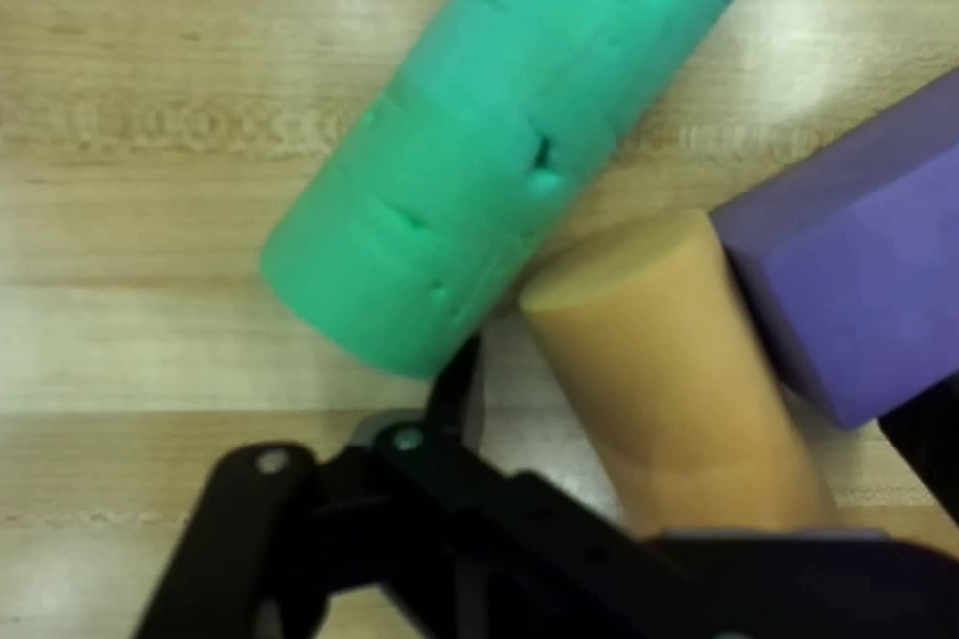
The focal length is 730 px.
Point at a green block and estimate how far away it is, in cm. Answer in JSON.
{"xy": [580, 12], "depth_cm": 10.5}
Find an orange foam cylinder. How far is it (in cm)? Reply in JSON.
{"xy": [633, 310], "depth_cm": 11.5}
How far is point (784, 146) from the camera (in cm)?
15.0
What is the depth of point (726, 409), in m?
0.12
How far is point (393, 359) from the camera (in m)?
0.12
